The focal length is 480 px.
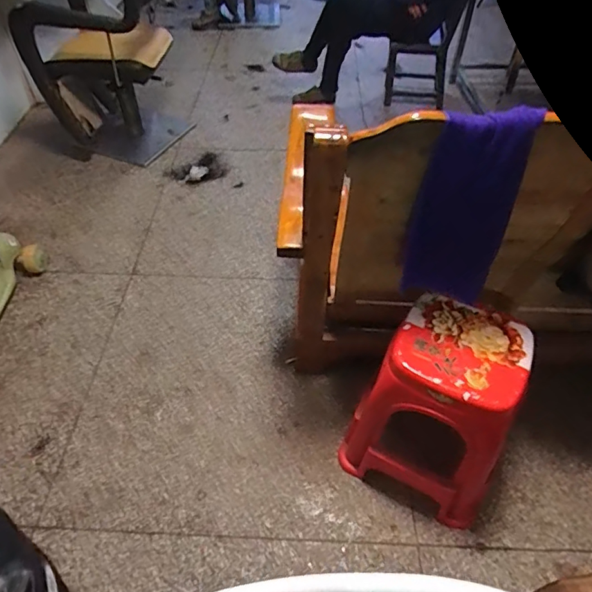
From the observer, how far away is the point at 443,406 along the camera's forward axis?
38.73 inches

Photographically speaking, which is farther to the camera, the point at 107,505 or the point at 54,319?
the point at 54,319

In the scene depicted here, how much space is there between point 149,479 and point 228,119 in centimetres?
198.7

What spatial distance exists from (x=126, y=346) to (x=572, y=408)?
1388 mm

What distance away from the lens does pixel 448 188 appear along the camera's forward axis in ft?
2.839

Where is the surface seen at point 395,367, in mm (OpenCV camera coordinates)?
(216, 154, 1037)

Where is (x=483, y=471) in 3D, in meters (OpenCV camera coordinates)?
(0.425, 0.398, 1.082)

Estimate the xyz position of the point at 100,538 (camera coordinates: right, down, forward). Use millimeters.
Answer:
(-486, 600, 1183)

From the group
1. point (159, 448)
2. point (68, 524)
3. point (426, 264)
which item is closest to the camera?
point (426, 264)

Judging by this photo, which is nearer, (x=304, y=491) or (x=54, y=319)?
(x=304, y=491)

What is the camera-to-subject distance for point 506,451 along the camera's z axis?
1.346 metres

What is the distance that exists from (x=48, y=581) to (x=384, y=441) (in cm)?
123.3

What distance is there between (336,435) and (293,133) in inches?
34.77

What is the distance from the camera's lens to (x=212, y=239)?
1965 millimetres

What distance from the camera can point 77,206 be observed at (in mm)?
2091

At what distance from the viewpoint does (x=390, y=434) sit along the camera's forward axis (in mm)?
1419

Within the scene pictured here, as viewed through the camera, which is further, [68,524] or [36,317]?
[36,317]

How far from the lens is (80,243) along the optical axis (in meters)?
1.932

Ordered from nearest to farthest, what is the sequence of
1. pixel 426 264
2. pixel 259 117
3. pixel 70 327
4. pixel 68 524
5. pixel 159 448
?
pixel 426 264, pixel 68 524, pixel 159 448, pixel 70 327, pixel 259 117

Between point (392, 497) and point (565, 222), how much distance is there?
0.802 metres

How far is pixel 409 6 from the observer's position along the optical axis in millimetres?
2496

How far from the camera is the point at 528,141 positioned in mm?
792

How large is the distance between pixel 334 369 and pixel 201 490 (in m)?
0.513
